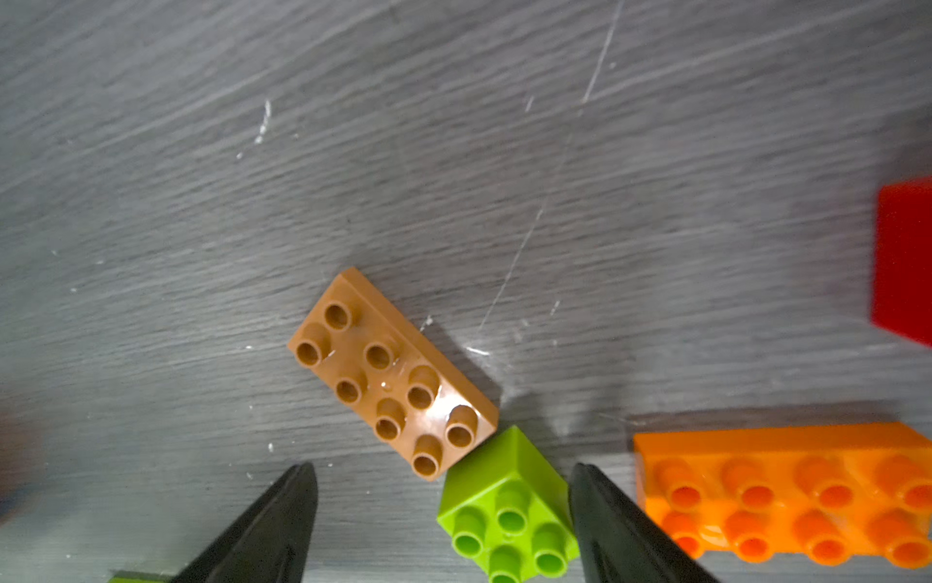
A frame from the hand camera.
**Question:** With a barrier placed midway between the long lime green brick @ column 503, row 515 and the orange brick @ column 357, row 343, which side of it in the image, left or right, would the arm reach to grab the long lime green brick @ column 503, row 515?
**Answer:** Right.

**Question:** If I drag the long lime green brick @ column 503, row 515 straight away from the orange brick @ column 357, row 343, which way does it move in the image, left or right?
**Answer:** Right.

